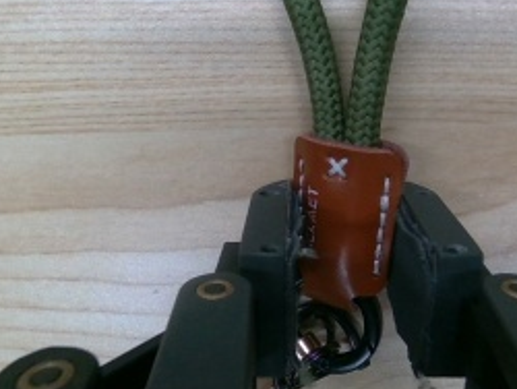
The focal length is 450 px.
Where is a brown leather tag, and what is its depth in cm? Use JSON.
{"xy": [350, 176], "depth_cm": 7.8}
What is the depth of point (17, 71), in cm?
10.1
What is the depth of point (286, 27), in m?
0.095
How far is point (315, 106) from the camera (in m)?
0.081
